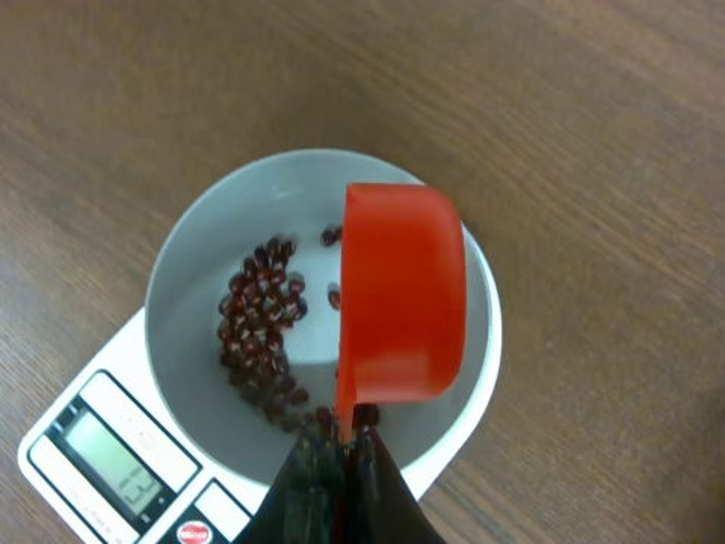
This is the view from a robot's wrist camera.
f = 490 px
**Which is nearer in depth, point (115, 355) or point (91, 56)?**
point (115, 355)

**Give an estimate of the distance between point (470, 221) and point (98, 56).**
about 24.2 cm

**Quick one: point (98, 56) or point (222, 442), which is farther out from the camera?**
point (98, 56)

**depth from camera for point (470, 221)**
about 26.8 cm

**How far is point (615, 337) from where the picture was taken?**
about 25.4 cm

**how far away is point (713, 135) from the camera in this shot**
about 28.3 cm

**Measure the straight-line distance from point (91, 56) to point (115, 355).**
about 18.7 cm

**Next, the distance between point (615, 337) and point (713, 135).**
about 13.5 cm

